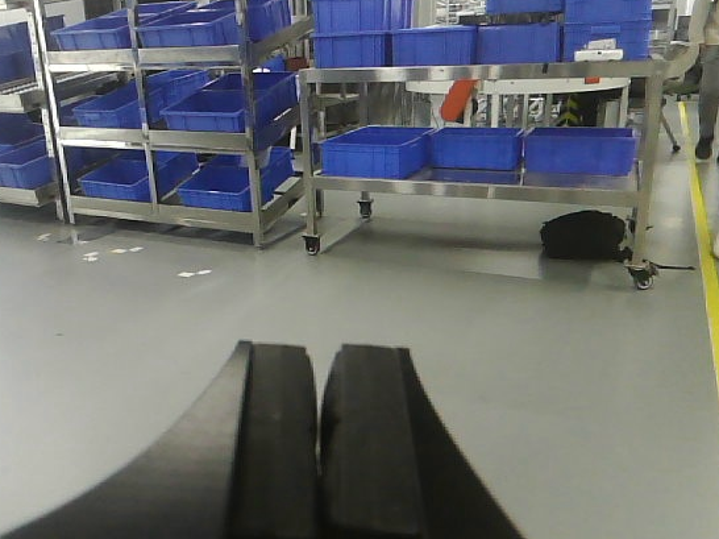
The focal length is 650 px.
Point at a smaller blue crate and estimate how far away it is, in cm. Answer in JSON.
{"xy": [372, 150], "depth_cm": 281.6}
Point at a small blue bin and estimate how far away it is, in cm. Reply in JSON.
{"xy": [357, 11], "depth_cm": 264.9}
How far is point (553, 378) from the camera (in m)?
1.846
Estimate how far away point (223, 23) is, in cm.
290.1
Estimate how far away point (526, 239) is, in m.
3.015
